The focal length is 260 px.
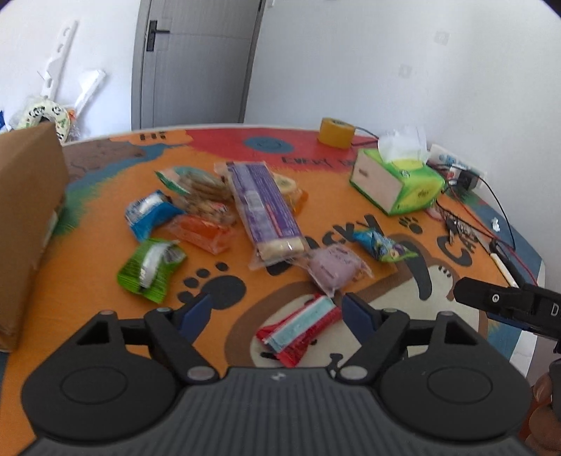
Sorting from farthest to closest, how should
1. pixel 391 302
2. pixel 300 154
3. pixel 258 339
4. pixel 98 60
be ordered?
1. pixel 98 60
2. pixel 300 154
3. pixel 391 302
4. pixel 258 339

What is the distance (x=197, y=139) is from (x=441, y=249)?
426mm

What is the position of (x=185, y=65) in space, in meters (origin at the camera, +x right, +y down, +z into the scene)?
(-0.618, -1.138, 1.412)

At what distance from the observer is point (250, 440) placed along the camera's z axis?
3.8 cm

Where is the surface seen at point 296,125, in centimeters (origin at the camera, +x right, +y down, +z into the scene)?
(10.0, -57.9, 129.5)

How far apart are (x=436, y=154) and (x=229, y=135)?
56.2 cm

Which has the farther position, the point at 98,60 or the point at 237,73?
the point at 237,73

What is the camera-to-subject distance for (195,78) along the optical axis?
1.509 meters

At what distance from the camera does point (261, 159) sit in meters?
0.398

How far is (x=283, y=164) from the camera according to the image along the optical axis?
15.53 inches

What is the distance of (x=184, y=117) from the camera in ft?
5.437

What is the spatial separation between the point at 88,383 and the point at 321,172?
1.300 ft

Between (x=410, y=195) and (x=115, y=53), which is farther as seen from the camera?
(x=115, y=53)

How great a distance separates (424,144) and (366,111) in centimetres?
63.8

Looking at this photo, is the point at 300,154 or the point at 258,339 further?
the point at 300,154

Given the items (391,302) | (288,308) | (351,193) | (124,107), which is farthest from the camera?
(124,107)

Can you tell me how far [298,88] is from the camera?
1.215 metres

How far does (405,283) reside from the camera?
0.234 metres

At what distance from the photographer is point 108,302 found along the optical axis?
158 millimetres

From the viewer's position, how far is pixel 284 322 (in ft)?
0.541

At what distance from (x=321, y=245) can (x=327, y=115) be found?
1.007 metres

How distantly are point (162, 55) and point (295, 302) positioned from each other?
1.807 meters

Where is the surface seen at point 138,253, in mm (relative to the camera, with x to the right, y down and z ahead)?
(-100, 13, 170)
